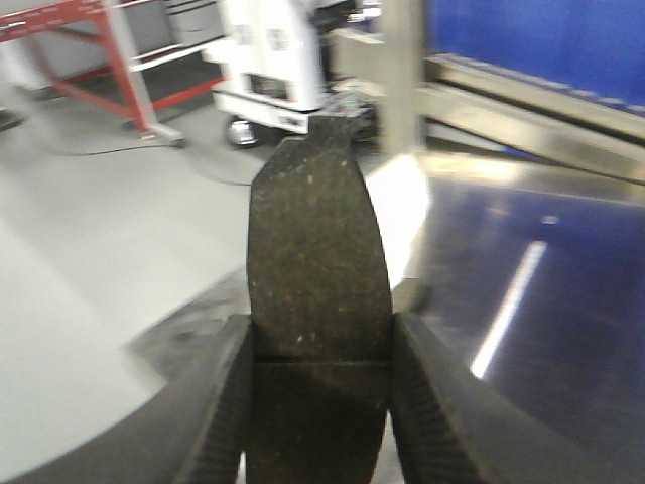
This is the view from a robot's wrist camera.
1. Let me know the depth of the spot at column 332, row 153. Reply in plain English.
The spot at column 332, row 153 appears at a camera distance of 12.2 cm.
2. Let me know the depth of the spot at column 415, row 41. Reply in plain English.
The spot at column 415, row 41 appears at a camera distance of 73.4 cm.
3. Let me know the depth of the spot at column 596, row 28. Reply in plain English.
The spot at column 596, row 28 appears at a camera distance of 65.8 cm.
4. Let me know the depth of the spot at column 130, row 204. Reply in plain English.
The spot at column 130, row 204 appears at a camera distance of 236.5 cm.
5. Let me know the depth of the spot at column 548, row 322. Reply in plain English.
The spot at column 548, row 322 appears at a camera distance of 40.3 cm.
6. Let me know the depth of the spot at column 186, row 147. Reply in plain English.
The spot at column 186, row 147 appears at a camera distance of 281.3 cm.
